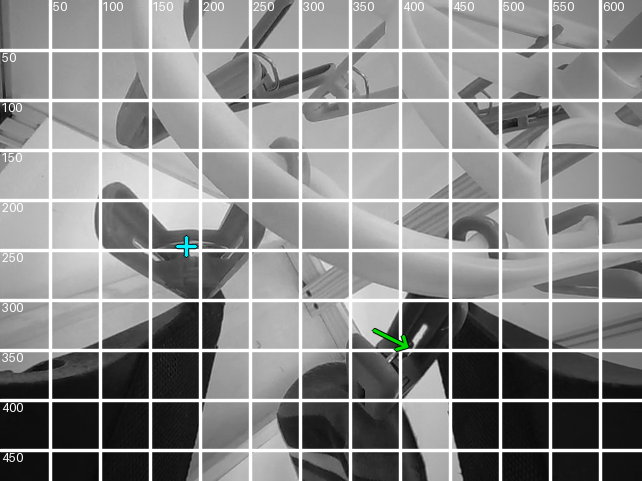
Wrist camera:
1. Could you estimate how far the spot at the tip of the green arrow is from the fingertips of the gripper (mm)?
45 mm
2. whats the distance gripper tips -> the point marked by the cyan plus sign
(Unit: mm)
56 mm
